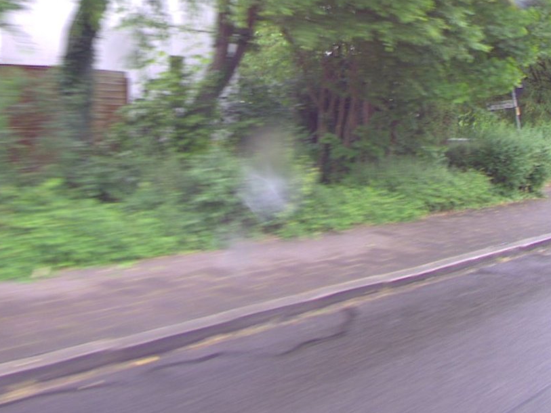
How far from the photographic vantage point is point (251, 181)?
352 inches

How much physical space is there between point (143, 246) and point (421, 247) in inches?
153

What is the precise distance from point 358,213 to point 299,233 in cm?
209

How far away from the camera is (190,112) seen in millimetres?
11311

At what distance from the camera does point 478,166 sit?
667 inches

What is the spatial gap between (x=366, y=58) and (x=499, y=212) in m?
4.49

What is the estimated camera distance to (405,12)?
8.73 meters

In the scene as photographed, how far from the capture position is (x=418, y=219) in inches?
474

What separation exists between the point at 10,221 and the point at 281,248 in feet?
11.3

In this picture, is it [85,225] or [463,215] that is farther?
[463,215]

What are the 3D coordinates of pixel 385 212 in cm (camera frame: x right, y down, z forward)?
(182, 7, 1192)

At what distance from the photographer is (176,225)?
805 cm

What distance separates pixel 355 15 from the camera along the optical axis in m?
9.48

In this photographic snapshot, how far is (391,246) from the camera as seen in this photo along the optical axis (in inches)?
373

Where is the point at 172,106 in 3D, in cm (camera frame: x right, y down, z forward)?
(-185, -171, 1182)

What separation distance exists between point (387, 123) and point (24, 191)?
35.1 ft

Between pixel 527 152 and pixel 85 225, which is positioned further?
pixel 527 152

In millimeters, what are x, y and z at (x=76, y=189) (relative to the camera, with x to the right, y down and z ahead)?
(-2726, -208, 8937)

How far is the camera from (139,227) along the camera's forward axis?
7784mm

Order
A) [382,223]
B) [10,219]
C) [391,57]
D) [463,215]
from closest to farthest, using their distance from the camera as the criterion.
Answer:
[10,219] → [391,57] → [382,223] → [463,215]

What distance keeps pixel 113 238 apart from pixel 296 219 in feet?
10.8

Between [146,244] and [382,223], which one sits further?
[382,223]

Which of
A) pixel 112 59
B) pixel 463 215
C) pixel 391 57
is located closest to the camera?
pixel 391 57
